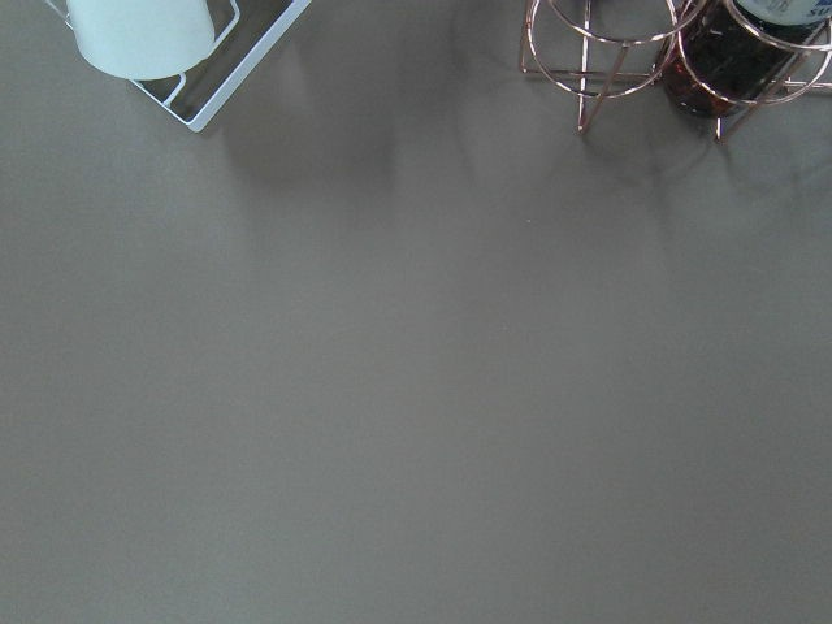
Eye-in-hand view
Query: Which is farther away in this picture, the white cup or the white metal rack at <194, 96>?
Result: the white metal rack
